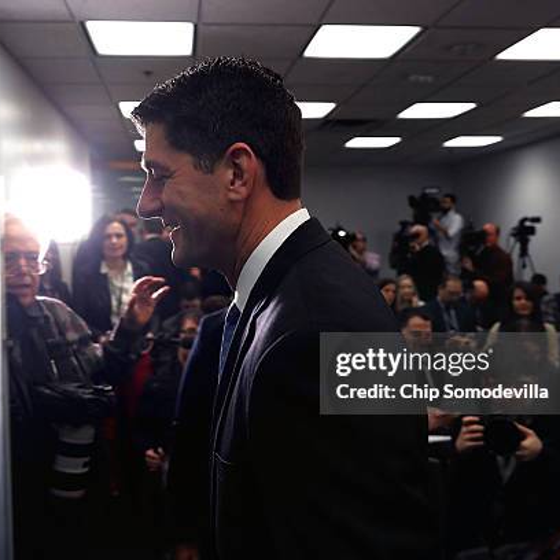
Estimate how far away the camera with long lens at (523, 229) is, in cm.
730.5
